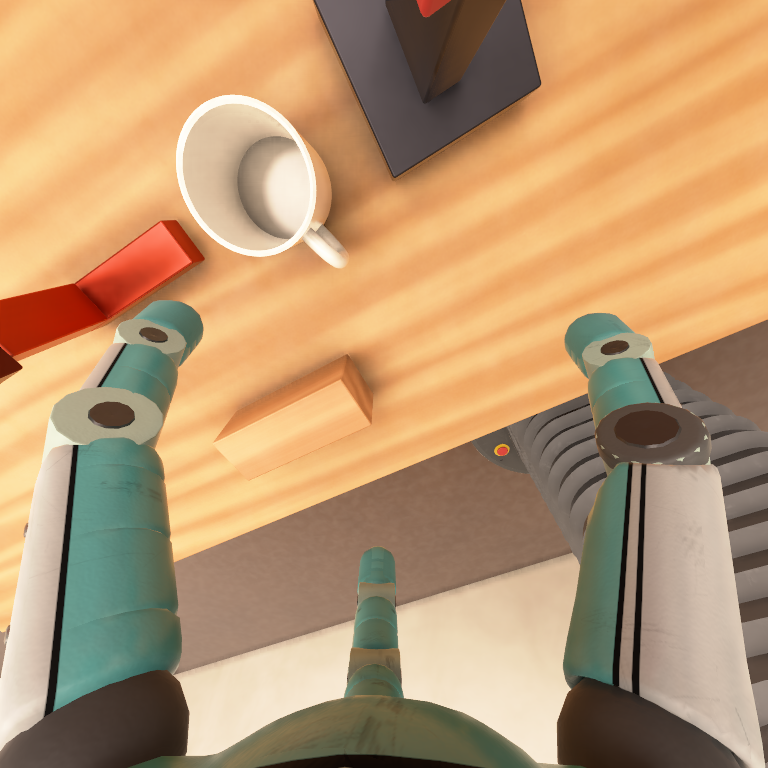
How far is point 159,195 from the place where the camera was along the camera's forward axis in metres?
0.298

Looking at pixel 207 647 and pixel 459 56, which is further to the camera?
pixel 207 647

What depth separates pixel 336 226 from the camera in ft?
1.014

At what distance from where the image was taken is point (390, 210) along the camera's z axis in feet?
0.994

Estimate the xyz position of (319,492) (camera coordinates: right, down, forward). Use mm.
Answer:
(-91, 153, 466)

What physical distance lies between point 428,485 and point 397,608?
92.9cm

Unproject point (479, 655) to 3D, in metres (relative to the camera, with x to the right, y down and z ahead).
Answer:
(0.435, 1.238, 1.505)

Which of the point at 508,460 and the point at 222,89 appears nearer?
the point at 222,89

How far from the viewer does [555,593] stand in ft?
5.096

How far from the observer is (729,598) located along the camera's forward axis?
4.5 cm

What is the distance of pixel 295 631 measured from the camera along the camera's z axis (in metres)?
2.003

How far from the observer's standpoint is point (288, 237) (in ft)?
1.011

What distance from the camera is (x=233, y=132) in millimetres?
240

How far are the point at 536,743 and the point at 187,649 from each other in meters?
2.054

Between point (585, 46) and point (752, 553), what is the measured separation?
514mm

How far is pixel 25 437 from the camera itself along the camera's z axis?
42.2 centimetres

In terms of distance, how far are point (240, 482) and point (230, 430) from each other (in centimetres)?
14.2

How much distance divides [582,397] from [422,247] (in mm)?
509

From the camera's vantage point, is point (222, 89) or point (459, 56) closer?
point (459, 56)

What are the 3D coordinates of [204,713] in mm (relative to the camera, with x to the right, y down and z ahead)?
(-1048, 1924, 1927)

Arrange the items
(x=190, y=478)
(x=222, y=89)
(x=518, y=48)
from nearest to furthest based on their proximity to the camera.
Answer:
(x=518, y=48), (x=222, y=89), (x=190, y=478)

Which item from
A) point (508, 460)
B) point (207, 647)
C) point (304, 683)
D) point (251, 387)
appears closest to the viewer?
point (251, 387)

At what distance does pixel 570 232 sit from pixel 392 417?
26.6cm
